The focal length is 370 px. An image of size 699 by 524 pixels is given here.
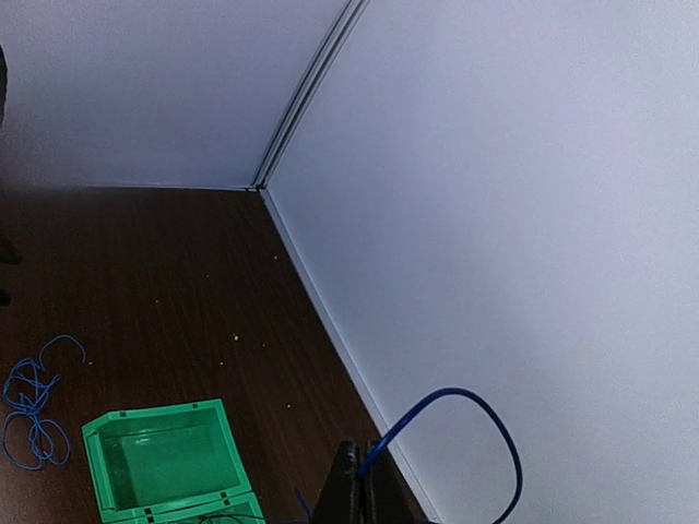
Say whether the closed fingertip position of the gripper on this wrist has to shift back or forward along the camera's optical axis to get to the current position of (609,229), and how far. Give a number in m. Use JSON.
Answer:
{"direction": "forward", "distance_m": 0.265}

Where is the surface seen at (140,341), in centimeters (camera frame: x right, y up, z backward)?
(-31.6, -12.0, -47.4)

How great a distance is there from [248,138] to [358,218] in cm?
34.2

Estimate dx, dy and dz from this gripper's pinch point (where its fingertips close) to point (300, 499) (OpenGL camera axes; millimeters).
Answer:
(-78, -284, -352)

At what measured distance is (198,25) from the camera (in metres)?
0.514

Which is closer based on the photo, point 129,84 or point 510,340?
point 510,340

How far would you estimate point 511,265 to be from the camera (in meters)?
0.454

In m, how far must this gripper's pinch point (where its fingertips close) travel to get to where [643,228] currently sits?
0.408

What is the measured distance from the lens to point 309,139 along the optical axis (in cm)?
75.2

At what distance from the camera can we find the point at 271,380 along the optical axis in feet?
1.824

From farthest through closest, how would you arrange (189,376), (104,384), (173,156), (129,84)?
1. (173,156)
2. (129,84)
3. (189,376)
4. (104,384)

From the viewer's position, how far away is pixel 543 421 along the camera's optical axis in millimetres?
414

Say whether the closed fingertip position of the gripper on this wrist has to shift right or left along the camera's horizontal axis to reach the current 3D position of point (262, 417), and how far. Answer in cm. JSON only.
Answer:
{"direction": "left", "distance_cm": 13.8}

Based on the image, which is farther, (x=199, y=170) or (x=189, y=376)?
(x=199, y=170)

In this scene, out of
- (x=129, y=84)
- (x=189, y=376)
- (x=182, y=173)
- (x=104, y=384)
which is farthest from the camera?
(x=182, y=173)

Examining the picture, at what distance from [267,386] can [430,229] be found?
1.143 feet

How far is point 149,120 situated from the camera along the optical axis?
0.611m

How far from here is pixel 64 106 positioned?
48.0 cm

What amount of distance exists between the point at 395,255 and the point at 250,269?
27.9cm

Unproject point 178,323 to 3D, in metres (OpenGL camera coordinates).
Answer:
(-0.275, -0.100, -0.530)

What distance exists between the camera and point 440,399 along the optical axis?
21.04 inches

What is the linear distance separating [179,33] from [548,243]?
2.176ft

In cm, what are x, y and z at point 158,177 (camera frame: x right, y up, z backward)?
(-43.3, 18.1, -72.8)

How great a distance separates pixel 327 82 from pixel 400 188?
310mm

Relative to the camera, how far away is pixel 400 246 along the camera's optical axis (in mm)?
591

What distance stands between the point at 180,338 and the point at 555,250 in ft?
1.767

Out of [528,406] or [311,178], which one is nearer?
[528,406]
